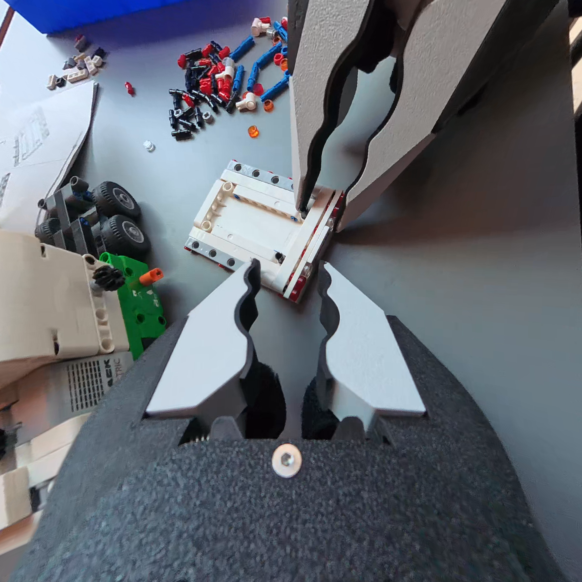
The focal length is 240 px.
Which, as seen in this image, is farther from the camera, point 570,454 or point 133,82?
point 133,82

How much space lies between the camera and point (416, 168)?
0.501 ft

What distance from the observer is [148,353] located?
7.8 centimetres

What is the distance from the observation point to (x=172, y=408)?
2.48 inches

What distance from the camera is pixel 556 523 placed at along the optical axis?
4.20 inches

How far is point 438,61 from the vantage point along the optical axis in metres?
0.09

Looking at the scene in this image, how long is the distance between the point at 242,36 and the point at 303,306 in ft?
0.80

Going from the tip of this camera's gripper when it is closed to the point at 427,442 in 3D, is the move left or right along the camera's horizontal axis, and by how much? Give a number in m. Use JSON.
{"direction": "right", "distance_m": 0.032}

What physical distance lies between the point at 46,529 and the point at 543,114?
0.843 feet

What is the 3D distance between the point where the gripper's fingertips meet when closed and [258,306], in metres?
0.03

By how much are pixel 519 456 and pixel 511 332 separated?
2.26 inches

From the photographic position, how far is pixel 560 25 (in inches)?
5.80

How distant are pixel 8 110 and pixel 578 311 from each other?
53.9cm

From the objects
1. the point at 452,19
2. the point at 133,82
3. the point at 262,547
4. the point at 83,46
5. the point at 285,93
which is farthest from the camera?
the point at 83,46

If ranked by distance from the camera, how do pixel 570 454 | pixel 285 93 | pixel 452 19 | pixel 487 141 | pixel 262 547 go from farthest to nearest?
pixel 285 93, pixel 487 141, pixel 570 454, pixel 452 19, pixel 262 547

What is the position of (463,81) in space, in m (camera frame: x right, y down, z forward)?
(0.064, -0.078, 0.091)

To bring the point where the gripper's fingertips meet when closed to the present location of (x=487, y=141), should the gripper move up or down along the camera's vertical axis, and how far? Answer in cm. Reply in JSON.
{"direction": "up", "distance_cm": 7.4}

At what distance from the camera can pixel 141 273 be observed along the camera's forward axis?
16.2 centimetres

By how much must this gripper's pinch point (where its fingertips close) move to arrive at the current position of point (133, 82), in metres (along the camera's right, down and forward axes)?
(-0.153, -0.187, 0.084)

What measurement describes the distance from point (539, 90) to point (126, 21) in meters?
0.38

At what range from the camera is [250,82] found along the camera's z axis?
0.19 m

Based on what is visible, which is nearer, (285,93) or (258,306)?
(258,306)

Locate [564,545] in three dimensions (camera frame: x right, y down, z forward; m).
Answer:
(0.117, 0.109, 0.105)

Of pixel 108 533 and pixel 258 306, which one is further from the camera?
pixel 258 306

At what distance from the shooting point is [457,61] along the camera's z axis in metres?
0.09

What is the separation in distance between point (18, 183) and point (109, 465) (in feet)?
1.00

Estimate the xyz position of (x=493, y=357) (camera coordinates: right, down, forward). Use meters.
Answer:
(0.103, 0.034, 0.124)
